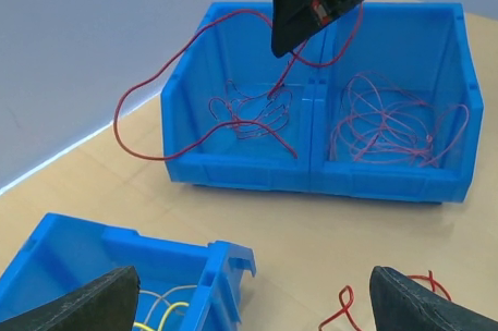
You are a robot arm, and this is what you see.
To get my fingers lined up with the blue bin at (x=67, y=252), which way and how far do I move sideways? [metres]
0.160 metres left
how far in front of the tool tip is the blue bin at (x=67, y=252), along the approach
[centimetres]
12.3 centimetres
